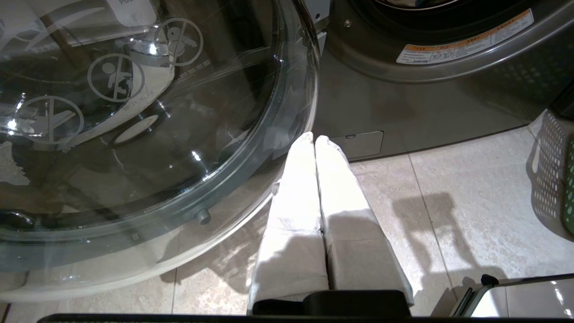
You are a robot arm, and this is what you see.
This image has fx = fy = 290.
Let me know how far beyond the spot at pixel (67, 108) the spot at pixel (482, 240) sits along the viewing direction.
378 millimeters
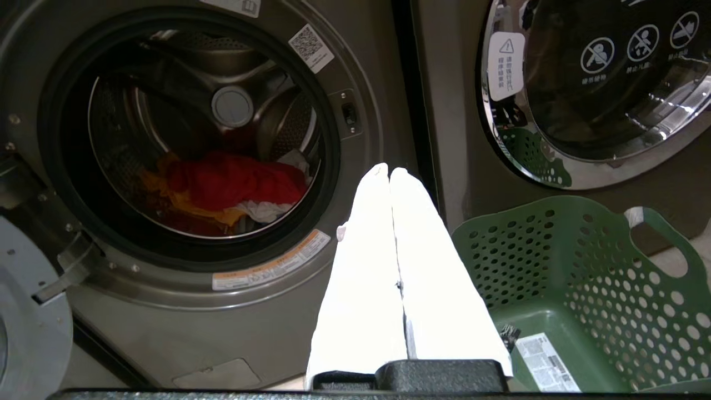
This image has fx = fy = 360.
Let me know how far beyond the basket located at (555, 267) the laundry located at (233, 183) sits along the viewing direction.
164 millimeters
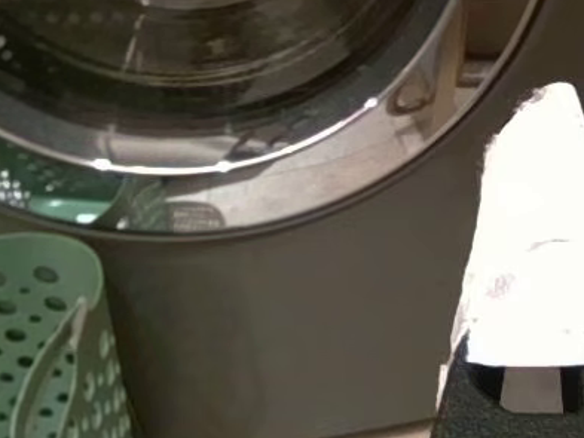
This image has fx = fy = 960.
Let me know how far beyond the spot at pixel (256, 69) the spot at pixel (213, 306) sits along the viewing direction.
138 millimeters
